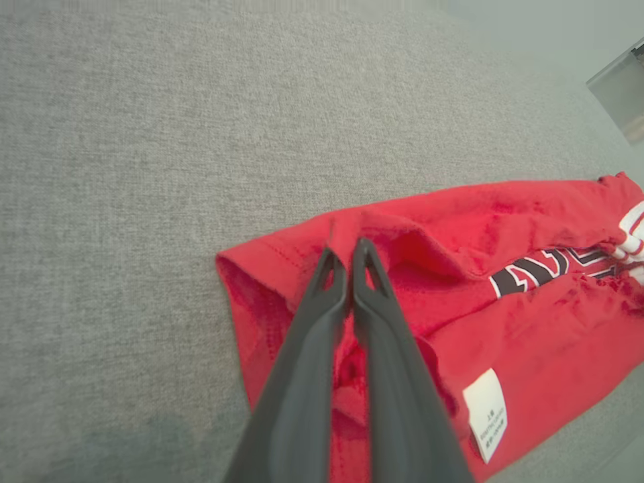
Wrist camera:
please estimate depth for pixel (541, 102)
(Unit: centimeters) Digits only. 34.8
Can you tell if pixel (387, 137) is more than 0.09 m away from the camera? Yes.
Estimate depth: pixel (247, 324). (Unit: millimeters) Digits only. 130
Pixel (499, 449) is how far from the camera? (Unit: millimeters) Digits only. 151
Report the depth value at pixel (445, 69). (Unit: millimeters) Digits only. 274
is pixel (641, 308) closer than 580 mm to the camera Yes.
